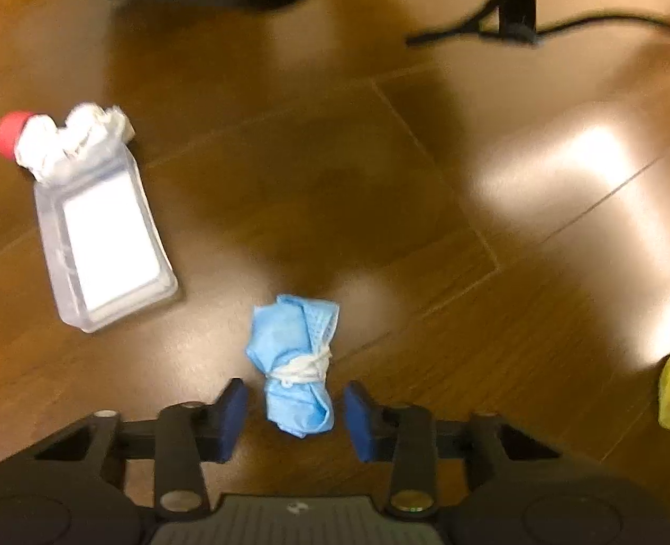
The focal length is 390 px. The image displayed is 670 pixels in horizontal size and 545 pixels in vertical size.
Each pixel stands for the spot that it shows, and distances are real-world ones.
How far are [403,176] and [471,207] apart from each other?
44 mm

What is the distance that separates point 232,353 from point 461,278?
4.97 inches

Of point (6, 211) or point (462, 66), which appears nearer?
point (6, 211)

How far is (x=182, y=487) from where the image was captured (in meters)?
0.062

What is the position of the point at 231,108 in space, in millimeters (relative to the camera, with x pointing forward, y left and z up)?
(223, 61, 101)

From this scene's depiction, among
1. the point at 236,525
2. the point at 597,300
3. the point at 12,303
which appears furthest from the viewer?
the point at 597,300

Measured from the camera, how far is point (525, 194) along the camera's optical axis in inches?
9.22

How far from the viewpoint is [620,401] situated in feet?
0.673

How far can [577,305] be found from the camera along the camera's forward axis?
0.218 metres

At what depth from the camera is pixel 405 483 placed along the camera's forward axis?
0.221 feet

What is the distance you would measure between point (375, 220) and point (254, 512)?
17.4 centimetres

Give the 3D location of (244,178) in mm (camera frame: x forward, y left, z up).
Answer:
(211, 49, 52)

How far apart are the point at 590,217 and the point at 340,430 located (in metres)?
0.222

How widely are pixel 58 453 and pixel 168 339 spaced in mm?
114

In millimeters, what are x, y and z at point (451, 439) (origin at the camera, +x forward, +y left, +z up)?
(92, -30, -42)

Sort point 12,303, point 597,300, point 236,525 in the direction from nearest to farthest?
1. point 236,525
2. point 12,303
3. point 597,300

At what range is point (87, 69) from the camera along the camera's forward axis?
225 mm

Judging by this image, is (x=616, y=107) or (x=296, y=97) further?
(x=616, y=107)

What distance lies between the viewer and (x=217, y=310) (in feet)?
0.619

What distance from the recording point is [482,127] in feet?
0.803

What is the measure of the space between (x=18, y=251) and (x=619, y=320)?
1.275 ft

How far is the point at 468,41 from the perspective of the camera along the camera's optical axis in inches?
10.76
